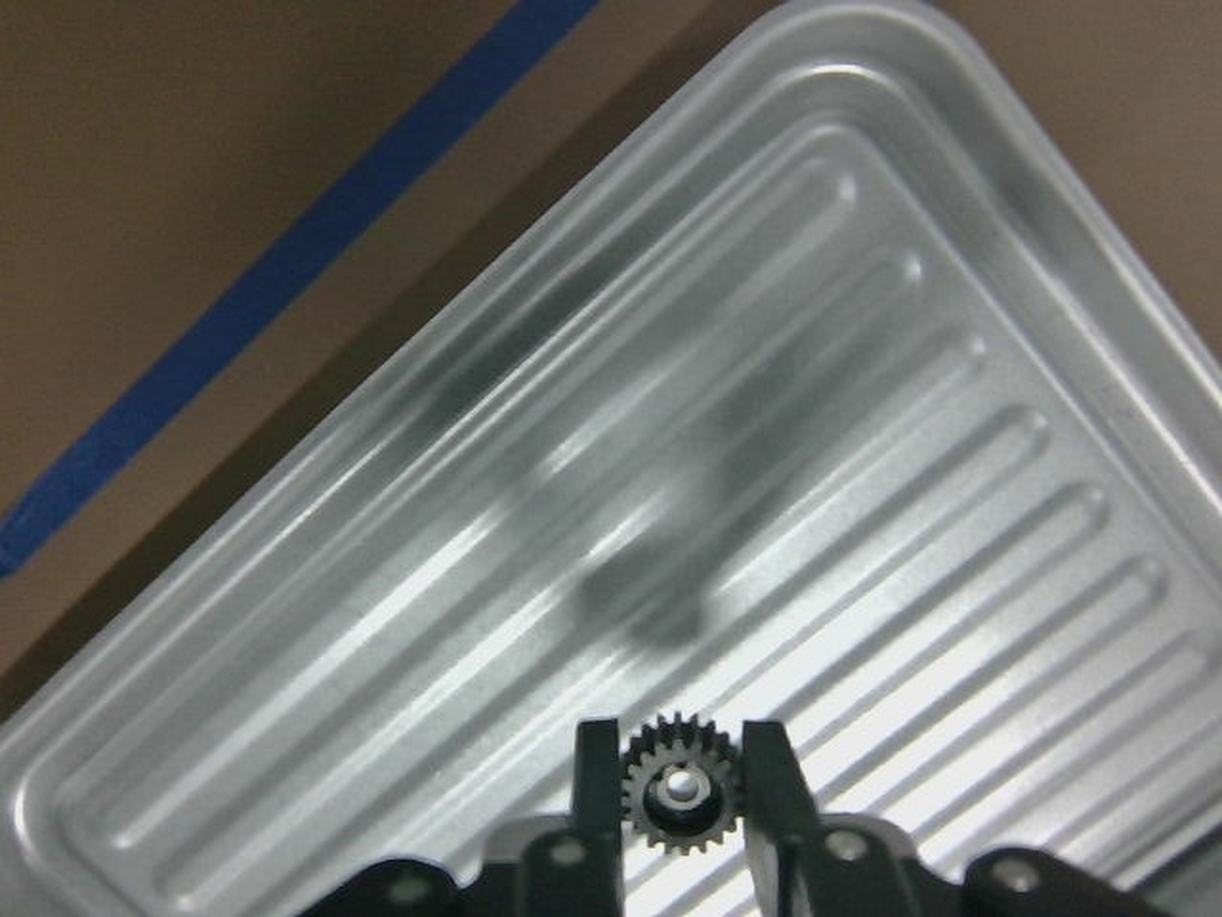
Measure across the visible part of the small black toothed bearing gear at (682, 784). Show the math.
Physical size ≈ 2.2 cm
Edge pixels: (682, 719), (682, 853)
Size in the image = 853 - 719 = 134 px
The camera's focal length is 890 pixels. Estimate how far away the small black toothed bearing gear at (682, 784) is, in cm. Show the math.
Distance = focal length · physical size / size in the image = 890 · 2.2 / 134 = 14.6 cm
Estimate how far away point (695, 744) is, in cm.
15.0
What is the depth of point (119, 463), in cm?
18.1
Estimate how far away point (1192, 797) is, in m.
0.190
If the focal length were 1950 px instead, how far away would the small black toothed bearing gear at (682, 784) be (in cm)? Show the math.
Distance = focal length · physical size / size in the image = 1950 · 2.2 / 134 = 32.0 cm
